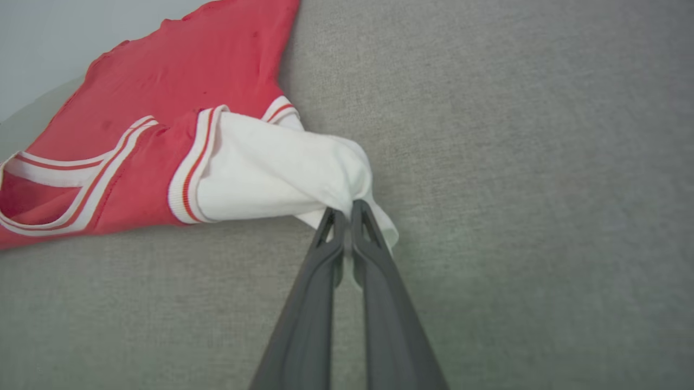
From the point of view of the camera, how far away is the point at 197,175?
13.8 cm

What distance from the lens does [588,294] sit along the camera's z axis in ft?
0.35

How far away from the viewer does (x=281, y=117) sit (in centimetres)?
16.4

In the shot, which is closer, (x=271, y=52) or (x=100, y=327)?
(x=100, y=327)

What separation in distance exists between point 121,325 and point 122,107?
212 millimetres

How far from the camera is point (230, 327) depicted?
0.468 ft

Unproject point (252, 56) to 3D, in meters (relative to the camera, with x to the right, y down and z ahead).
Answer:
(-0.080, -0.118, 0.228)

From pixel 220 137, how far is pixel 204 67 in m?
0.15

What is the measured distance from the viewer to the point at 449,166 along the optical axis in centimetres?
14.3

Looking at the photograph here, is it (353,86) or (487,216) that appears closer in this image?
(487,216)

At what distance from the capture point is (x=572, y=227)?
0.12 meters

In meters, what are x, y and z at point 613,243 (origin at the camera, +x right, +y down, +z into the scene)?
(0.117, 0.023, 0.110)

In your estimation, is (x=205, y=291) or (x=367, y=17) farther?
(x=367, y=17)

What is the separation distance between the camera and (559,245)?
0.12 m

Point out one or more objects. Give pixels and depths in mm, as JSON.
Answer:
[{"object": "red garment", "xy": [190, 71], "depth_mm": 250}]

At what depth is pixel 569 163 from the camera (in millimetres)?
127

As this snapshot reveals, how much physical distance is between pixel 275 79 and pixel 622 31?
0.762ft

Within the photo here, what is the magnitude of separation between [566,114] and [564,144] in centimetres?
2.0
